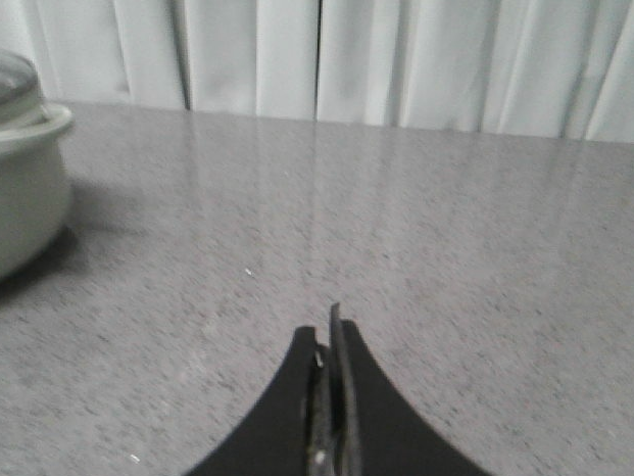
- Need depth of the spot at (x=360, y=461) from the camera.
- 6.6 centimetres
- depth from camera for the spot at (x=478, y=199)
- 53.6 centimetres
- Which one's nearer, the spot at (x=75, y=349) or the spot at (x=424, y=137)?
- The spot at (x=75, y=349)
- Relative to the camera, is the spot at (x=21, y=202) nearer than the spot at (x=474, y=47)?
- Yes
